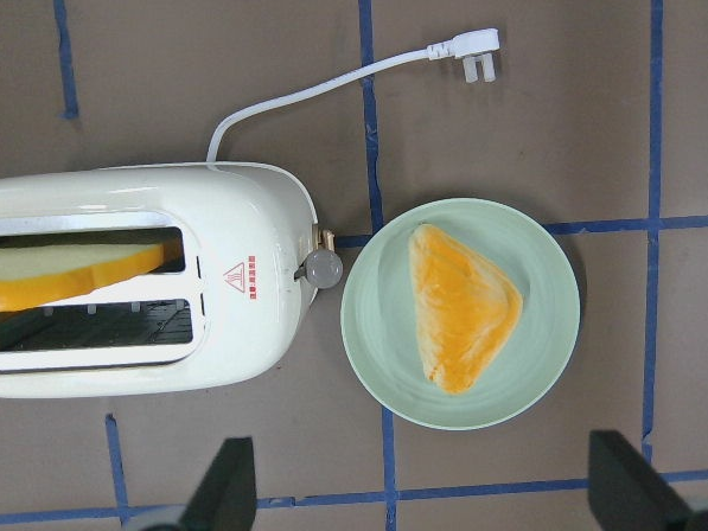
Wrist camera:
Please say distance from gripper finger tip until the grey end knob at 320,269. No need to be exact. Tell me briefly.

About 19 cm straight-line.

